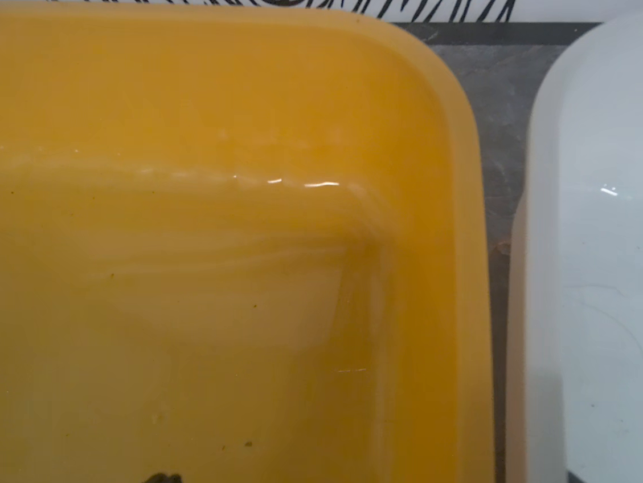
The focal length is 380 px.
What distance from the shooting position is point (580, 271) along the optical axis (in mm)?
150

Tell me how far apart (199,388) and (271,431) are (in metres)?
0.035

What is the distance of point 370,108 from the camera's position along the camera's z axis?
5.48 inches

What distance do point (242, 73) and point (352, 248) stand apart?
0.251 ft

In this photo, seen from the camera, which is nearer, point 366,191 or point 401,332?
point 401,332

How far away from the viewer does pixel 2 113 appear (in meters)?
0.191

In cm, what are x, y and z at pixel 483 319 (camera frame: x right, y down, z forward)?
(3.8, 1.7, 8.4)

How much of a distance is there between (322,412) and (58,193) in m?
0.164

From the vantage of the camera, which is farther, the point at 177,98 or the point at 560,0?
the point at 560,0

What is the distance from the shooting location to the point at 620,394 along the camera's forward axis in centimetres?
13.0

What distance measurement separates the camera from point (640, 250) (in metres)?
0.149

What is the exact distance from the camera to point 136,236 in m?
0.188

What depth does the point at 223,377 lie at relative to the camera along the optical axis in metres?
0.157

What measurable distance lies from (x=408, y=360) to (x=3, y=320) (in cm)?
17.9

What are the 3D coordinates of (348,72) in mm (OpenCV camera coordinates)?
(10, -53, 134)

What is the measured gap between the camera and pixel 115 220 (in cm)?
19.3
